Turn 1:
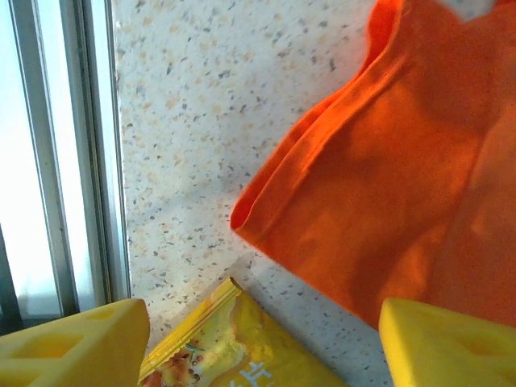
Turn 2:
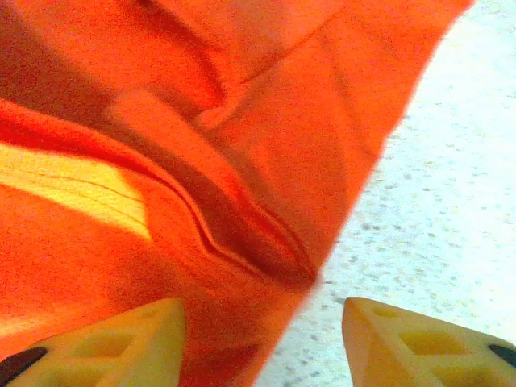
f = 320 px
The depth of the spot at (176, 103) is 4.8 inches.
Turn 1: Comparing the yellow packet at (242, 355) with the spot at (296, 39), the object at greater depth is the yellow packet at (242, 355).
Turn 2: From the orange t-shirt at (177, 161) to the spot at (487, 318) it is 8.1 inches.
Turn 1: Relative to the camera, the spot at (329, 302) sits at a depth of 7.5 inches.
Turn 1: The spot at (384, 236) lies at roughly 6.6 inches from the camera.
